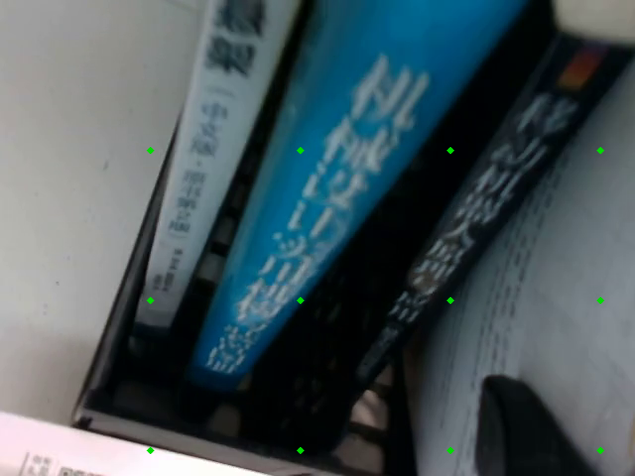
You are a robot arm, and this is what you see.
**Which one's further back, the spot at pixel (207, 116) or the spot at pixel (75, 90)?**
the spot at pixel (75, 90)

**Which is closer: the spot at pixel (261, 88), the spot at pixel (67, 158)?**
the spot at pixel (261, 88)

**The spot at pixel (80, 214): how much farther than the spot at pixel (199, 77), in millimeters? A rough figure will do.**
200 mm

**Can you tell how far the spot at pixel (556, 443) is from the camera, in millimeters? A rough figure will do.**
86 mm

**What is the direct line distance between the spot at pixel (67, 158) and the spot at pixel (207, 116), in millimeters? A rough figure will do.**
226 mm

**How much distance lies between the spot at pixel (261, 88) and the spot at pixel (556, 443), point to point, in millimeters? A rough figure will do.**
74 mm

